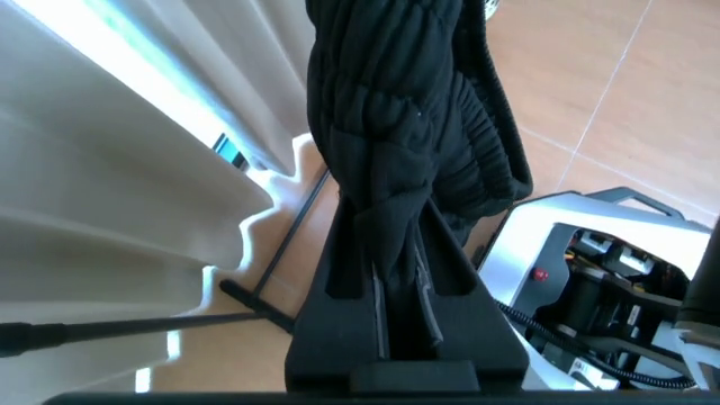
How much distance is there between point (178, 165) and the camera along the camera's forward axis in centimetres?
83.4

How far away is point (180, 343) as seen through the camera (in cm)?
123.6

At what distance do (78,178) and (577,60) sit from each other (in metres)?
1.460

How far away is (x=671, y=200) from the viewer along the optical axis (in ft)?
3.600

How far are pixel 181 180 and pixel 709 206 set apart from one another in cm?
148.3

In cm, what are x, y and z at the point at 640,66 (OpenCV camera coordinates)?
(94.8, -46.2, 120.9)

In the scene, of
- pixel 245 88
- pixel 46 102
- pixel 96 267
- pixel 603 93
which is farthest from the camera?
pixel 603 93

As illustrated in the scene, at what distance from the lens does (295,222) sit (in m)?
1.260

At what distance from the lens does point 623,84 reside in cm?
120.3

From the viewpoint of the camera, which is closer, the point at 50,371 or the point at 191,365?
the point at 50,371

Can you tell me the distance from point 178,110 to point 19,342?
53.0 cm

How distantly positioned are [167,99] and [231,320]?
1.741 ft

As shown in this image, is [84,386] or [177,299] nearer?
[84,386]

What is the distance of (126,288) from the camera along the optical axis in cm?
87.9

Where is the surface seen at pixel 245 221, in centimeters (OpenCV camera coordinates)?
(-38.4, 5.6, 127.1)

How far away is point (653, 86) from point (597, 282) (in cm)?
76.4

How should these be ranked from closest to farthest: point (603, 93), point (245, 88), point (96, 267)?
1. point (96, 267)
2. point (245, 88)
3. point (603, 93)

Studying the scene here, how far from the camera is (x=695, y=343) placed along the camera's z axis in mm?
343

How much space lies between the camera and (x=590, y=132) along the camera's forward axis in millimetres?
1182

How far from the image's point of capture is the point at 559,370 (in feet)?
2.614

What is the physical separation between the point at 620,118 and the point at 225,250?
52.72 inches

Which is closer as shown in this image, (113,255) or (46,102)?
(46,102)

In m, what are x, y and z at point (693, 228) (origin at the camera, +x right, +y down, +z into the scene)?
(0.783, 0.055, 0.843)
